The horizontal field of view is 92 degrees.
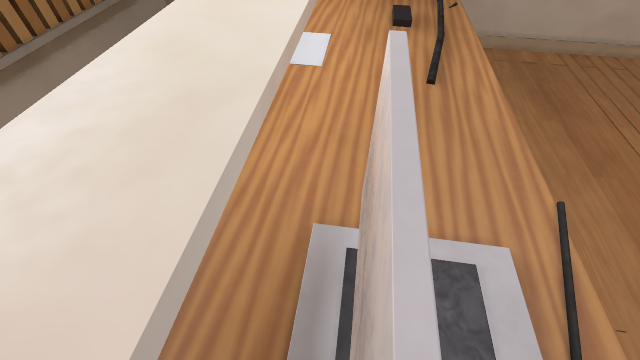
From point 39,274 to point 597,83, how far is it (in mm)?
3902

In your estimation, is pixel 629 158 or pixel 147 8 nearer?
pixel 629 158

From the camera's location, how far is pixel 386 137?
0.293m

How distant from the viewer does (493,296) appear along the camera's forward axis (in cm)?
66.7

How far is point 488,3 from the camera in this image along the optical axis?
303.0 cm

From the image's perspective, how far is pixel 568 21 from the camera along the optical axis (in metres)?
3.043

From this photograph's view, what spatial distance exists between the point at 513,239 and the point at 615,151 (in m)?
2.168

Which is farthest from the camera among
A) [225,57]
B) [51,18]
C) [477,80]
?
[51,18]

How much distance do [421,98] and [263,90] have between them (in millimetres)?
932

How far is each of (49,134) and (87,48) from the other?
2.884 m

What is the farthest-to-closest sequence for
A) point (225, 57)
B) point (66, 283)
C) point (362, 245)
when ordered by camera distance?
point (225, 57) > point (362, 245) > point (66, 283)

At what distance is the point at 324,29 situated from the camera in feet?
5.474

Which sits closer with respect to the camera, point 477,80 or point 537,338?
point 537,338

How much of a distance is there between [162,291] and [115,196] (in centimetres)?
12.7

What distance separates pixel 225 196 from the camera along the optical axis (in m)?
0.353

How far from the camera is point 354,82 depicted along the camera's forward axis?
4.268 feet

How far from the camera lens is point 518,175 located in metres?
0.942

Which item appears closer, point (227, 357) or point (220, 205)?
point (220, 205)

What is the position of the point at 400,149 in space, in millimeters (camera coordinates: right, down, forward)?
(66, -25, 252)

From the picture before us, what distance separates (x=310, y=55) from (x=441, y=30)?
2.382 feet

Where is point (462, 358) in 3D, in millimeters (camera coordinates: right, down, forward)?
(268, 336, 582)

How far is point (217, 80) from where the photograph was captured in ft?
1.537

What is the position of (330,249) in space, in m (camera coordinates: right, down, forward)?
(0.025, 0.166, 0.740)
